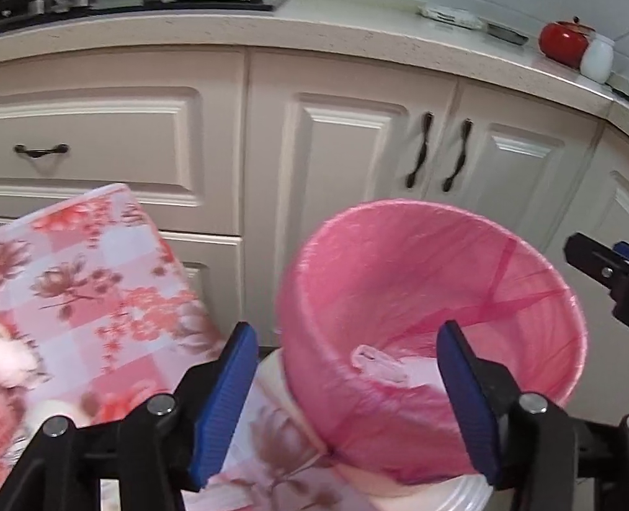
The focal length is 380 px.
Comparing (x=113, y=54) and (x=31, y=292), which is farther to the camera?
(x=113, y=54)

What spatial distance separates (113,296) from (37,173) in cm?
44.0

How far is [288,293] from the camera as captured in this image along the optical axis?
0.864 ft

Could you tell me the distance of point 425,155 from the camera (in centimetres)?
54.0

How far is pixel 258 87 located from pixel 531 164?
0.460 m

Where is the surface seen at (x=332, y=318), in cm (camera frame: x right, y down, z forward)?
(1.9, 6.6, 39.6)

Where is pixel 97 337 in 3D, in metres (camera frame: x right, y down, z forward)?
(-0.183, 0.070, 0.279)

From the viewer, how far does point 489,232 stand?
0.345m

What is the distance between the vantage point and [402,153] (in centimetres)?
55.4

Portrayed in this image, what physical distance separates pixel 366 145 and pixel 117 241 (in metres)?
0.368

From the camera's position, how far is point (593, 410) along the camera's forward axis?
0.491m

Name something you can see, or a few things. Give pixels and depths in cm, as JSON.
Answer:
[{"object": "pink floral tablecloth", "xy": [102, 275], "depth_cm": 33.0}]

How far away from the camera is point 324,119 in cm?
51.9

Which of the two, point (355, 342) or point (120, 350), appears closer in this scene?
point (120, 350)

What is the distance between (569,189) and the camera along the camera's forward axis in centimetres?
58.7

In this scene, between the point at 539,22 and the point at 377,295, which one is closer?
the point at 377,295

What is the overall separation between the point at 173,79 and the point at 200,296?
0.437 metres

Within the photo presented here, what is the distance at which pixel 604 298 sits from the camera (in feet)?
1.666
